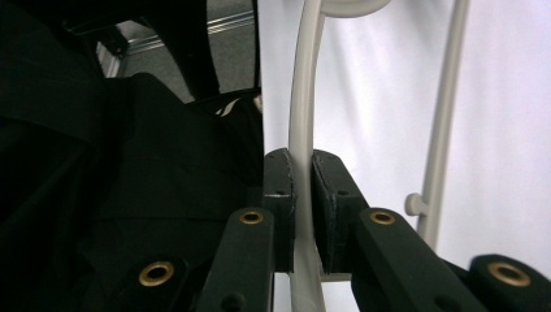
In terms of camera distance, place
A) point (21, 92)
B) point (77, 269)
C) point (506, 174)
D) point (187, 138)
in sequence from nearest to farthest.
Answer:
point (506, 174) → point (21, 92) → point (77, 269) → point (187, 138)

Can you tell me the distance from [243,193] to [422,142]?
0.590 feet

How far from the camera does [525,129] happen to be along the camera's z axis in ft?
0.682

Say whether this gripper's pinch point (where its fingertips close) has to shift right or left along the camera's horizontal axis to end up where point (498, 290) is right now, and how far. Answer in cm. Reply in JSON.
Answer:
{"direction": "right", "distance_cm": 3.1}

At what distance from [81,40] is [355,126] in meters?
0.432

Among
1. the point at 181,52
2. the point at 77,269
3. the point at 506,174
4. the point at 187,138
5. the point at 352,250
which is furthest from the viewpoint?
the point at 181,52

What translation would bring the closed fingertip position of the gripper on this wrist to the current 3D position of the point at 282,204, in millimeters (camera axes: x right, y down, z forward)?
(-7, 7, -35)

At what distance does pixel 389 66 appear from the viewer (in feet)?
0.847

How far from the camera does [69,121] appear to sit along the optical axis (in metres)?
0.245

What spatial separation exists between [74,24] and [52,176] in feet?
0.854

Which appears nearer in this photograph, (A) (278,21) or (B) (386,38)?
(B) (386,38)

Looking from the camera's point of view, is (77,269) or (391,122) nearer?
(391,122)

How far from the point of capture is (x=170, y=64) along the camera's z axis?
1374 mm

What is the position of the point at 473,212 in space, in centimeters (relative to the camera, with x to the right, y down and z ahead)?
(13.5, 3.9, 19.1)

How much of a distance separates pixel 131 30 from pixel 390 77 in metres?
1.624

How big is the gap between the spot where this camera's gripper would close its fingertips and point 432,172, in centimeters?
14.2

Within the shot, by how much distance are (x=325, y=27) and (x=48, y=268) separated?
0.351m

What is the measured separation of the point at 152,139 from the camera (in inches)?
11.76

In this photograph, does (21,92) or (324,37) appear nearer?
(21,92)

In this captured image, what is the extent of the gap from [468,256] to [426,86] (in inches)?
5.47

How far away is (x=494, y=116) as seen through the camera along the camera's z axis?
0.712ft

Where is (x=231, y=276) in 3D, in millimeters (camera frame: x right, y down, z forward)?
(-8, 22, 53)

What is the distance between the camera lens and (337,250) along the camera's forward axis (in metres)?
0.077

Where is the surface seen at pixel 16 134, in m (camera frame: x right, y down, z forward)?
(-0.203, -0.017, 0.220)

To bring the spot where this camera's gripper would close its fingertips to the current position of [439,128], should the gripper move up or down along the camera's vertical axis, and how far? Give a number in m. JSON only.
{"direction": "up", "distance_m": 0.028}

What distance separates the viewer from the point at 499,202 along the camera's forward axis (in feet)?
0.623

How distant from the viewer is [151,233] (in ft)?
0.835
